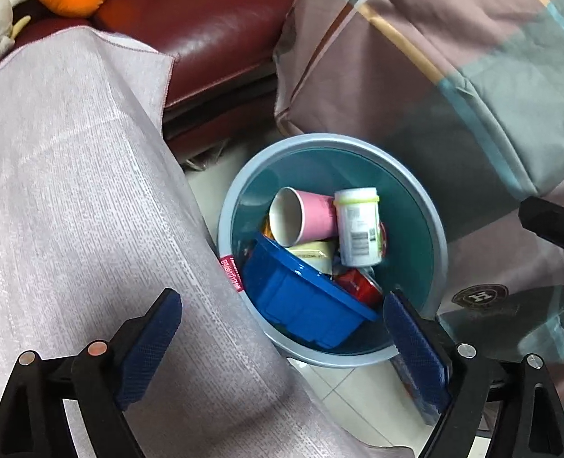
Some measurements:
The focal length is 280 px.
Which is at a greater distance from the camera, the point at (465, 33) or the point at (192, 14)? -> point at (192, 14)
How far from the camera would you say the point at (284, 455) is? Measure in centimetres. Number only. -> 11.7
How far away from the viewer does the point at (330, 45) sit? Measure in centimetres. Number only. -> 26.8
Determine whether the point at (355, 356) is positioned at a distance of less than 11 centimetres from the camera. (Y/N) -> N
